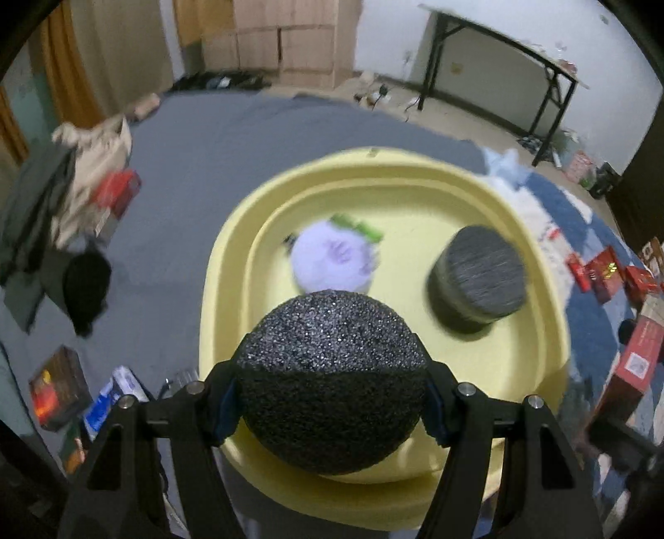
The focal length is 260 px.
**Question:** From this vantage point, how far off is the pale purple ball @ 332,258? A rough figure will do.
**Answer:** 7 in.

**Question:** Estimate the distance from the camera to point 487,255. A rough figure will do.
**Answer:** 5 in.

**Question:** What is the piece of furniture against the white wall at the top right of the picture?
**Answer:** A table with dark legs

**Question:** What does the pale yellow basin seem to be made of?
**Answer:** It seems to be made of plastic.

**Question:** please estimate depth for the dark round tin @ 477,277
A rough figure will do.
**Answer:** 5 in.

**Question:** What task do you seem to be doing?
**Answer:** Picking or placing items at a basin

